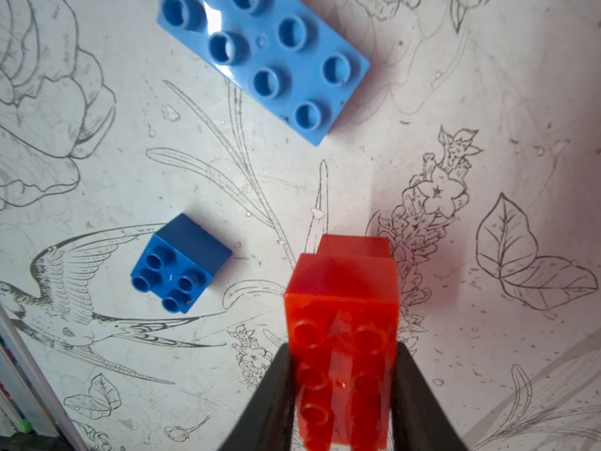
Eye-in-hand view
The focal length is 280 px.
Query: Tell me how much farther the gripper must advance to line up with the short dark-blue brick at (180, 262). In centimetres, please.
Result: 3.9
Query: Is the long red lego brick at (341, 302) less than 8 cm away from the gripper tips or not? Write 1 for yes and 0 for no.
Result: 1
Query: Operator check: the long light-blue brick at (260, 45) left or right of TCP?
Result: left
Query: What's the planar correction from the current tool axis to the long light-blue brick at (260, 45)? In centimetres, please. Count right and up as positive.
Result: (-2.6, 9.0)
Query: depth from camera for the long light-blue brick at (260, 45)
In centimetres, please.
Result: 8.8
